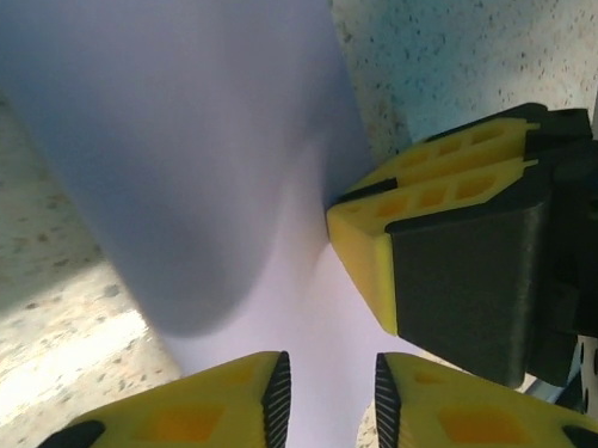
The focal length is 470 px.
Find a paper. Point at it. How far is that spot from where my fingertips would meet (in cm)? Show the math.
Where the fingertips would meet: at (332, 374), depth ~ 9.3 cm
Paper: at (165, 55), depth ~ 11.1 cm
Ahead = object depth - fingertip depth = 11.1 - 9.3 = 1.8 cm
Right of the fingertips ~ -4.0 cm
Down from the fingertips ~ -7.0 cm
Distance = sqrt(ahead**2 + right**2 + down**2) = sqrt(1.8**2 + (-4.0)**2 + (-7.0)**2) = 8.3 cm
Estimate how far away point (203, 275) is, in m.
0.13
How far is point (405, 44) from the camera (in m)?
0.16
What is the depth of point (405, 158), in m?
0.15
